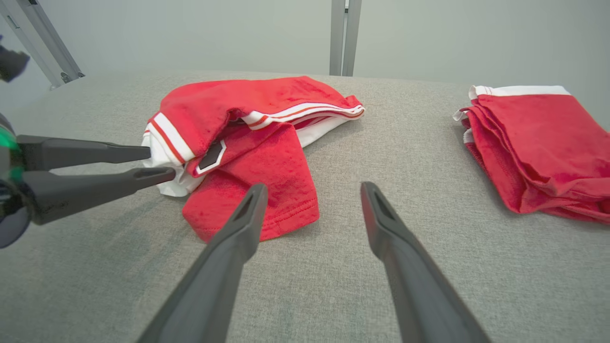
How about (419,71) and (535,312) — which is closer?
(535,312)

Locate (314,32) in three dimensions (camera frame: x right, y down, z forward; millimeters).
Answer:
(30, -399, 674)

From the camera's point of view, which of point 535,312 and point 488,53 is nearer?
point 535,312

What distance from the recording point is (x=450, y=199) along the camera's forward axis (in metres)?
0.227

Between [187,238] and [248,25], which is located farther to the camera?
[248,25]

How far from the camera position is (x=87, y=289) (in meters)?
0.191

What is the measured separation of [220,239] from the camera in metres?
0.078

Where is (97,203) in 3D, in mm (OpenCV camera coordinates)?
(-128, 20, 142)

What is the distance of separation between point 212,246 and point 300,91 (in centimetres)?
23.4

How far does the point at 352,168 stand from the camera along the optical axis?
0.256m

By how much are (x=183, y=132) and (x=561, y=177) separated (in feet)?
1.120

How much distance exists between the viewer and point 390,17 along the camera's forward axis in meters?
0.619

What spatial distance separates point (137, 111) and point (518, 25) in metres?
0.883

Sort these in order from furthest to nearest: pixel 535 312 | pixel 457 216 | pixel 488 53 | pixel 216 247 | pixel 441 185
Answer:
1. pixel 488 53
2. pixel 441 185
3. pixel 457 216
4. pixel 535 312
5. pixel 216 247

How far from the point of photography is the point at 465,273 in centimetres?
18.4

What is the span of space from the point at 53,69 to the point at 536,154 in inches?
50.57

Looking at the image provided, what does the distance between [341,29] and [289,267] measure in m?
0.679

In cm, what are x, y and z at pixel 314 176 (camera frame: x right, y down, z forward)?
(1.0, 0.6, 24.9)

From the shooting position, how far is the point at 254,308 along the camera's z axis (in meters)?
0.177

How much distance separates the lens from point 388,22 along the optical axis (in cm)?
62.8

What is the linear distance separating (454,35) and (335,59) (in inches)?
12.81

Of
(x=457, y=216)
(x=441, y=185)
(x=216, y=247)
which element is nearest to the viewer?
(x=216, y=247)

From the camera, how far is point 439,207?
221 mm
